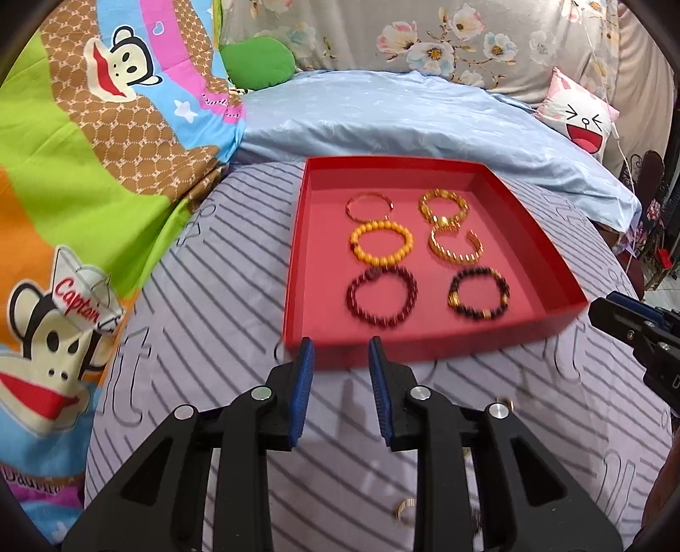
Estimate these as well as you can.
1. At which pixel can you see the light blue quilt, and how far away, in inches?
(403, 119), 17.8 inches
2. Work out how far the surface at (137, 318) is from the surface at (274, 269). Use a full sentence.
Measured point to point, the surface at (137, 318) and the surface at (274, 269) are 6.1 inches apart.
3. please estimate depth for the open gold cuff seen at (455, 246)
Use a full sentence.
Along the camera's viewing axis, the open gold cuff seen at (455, 246) is 10.1 inches out.
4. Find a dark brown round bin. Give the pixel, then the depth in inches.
I can't tell, because I don't see any dark brown round bin.
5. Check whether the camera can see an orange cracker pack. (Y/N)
N
